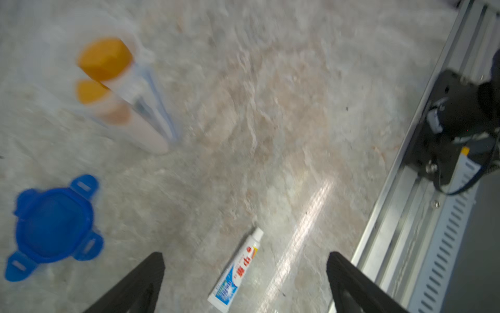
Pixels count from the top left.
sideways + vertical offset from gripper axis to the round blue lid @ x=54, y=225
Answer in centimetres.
left 24.6 cm / down 8.3 cm
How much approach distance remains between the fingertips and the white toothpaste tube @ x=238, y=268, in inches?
roughly 2.9 in
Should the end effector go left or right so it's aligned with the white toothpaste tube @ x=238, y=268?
left
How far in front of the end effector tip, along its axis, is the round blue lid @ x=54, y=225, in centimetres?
roughly 10.2 cm
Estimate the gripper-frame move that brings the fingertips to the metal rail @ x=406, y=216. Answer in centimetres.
right 23.7 cm / down 10.0 cm / forward 13.3 cm
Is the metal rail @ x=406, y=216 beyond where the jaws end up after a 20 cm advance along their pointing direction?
no
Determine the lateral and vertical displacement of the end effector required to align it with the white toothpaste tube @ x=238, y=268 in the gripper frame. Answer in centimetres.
left 1.0 cm / down 12.4 cm
